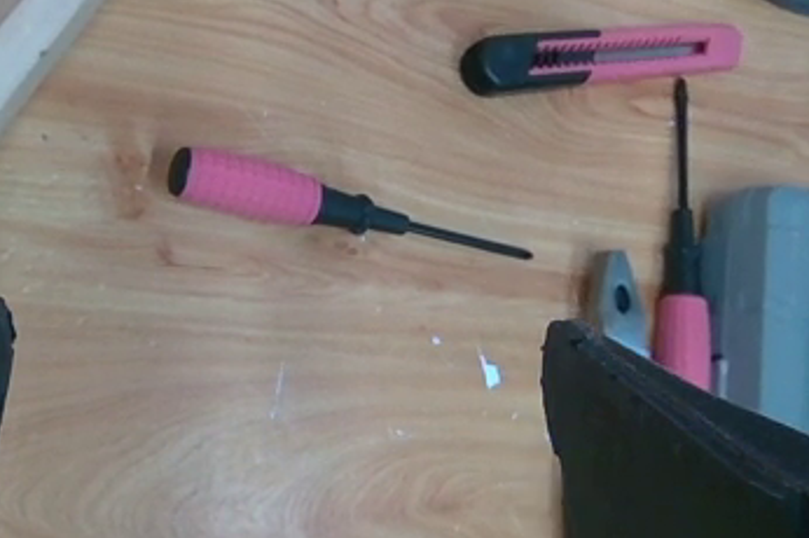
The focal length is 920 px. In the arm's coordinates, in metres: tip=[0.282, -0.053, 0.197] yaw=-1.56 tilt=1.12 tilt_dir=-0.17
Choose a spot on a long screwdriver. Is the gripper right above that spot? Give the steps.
Long screwdriver: pixel (686, 347)
Where the gripper would land: (92, 370)
Error right in the picture ≈ 0.246 m
Error up in the picture ≈ 0.018 m
Picture right, in the arm's axes = (cos(yaw), sin(yaw)) = (cos(-1.56), sin(-1.56)) = (0.011, -1.000)
Picture up, in the arm's axes = (-sin(yaw), cos(yaw)) = (1.000, 0.011)
Move = error right × picture right + error up × picture up = 0.246 × (0.011, -1.000) + 0.018 × (1.000, 0.011) = (0.021, -0.246) m
Target = tip + move = (0.282, -0.053) + (0.021, -0.246) = (0.303, -0.299) m
Length of the move = √(0.021² + (-0.246)²) = 0.247 m
Lined up (within 0.02 m)? 0.247 ≥ 0.02, so no
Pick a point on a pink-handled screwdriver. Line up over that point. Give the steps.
Pink-handled screwdriver: pixel (232, 183)
Where the gripper would land: (92, 370)
Error right in the picture ≈ 0.042 m
Error up in the picture ≈ 0.067 m
Picture right, in the arm's axes = (cos(yaw), sin(yaw)) = (cos(-1.56), sin(-1.56)) = (0.011, -1.000)
Picture up, in the arm's axes = (-sin(yaw), cos(yaw)) = (1.000, 0.011)
Move = error right × picture right + error up × picture up = 0.042 × (0.011, -1.000) + 0.067 × (1.000, 0.011) = (0.067, -0.041) m
Target = tip + move = (0.282, -0.053) + (0.067, -0.041) = (0.349, -0.094) m
Length of the move = √(0.067² + (-0.041)²) = 0.079 m
Already lined up (within 0.02 m)? 0.079 ≥ 0.02, so no
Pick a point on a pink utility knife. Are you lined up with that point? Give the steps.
Pink utility knife: pixel (503, 64)
Where the gripper would land: (92, 370)
Error right in the picture ≈ 0.158 m
Error up in the picture ≈ 0.131 m
Picture right, in the arm's axes = (cos(yaw), sin(yaw)) = (cos(-1.56), sin(-1.56)) = (0.011, -1.000)
Picture up, in the arm's axes = (-sin(yaw), cos(yaw)) = (1.000, 0.011)
Move = error right × picture right + error up × picture up = 0.158 × (0.011, -1.000) + 0.131 × (1.000, 0.011) = (0.133, -0.157) m
Target = tip + move = (0.282, -0.053) + (0.133, -0.157) = (0.415, -0.210) m
Length of the move = √(0.133² + (-0.157)²) = 0.206 m
Lined up (within 0.02 m)? 0.206 ≥ 0.02, so no
